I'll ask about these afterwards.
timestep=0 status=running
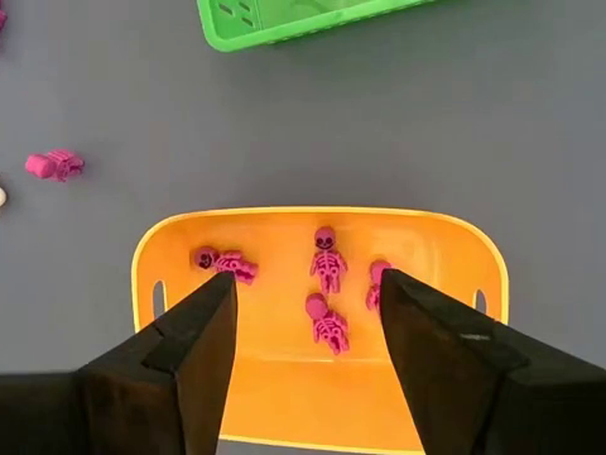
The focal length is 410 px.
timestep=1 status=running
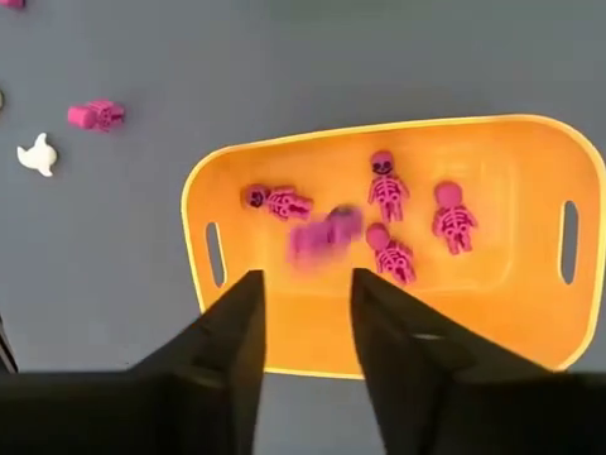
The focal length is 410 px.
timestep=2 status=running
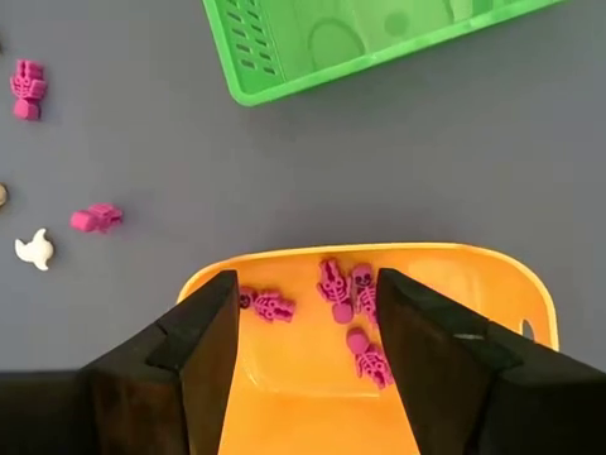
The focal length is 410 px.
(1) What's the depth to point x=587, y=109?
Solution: 19.9cm
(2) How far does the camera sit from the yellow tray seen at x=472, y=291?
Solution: 21.4cm
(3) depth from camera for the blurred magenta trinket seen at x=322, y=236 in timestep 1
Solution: 22.2cm
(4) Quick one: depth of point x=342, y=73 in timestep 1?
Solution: 19.8cm
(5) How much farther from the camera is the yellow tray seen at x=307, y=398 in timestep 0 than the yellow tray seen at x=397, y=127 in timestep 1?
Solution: 4.4cm
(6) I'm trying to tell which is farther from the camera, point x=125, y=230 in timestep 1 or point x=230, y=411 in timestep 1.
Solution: point x=125, y=230 in timestep 1
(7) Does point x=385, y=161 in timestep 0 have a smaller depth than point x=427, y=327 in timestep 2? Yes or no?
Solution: no
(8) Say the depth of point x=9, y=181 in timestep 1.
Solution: 25.7cm
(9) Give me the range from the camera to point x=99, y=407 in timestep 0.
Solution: 3.6cm
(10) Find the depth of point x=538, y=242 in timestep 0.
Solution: 21.5cm
